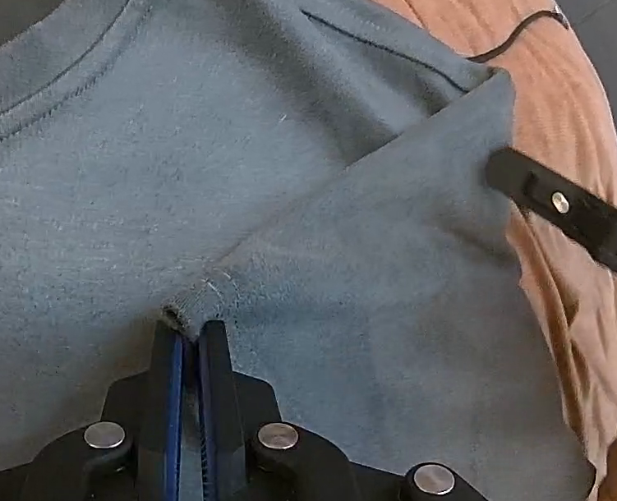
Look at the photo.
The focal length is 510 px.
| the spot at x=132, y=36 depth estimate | 0.12 meters |
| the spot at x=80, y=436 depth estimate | 0.07 meters |
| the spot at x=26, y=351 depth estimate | 0.10 meters |
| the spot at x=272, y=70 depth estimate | 0.15 meters |
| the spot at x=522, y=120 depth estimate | 0.26 meters |
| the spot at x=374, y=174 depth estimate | 0.17 meters |
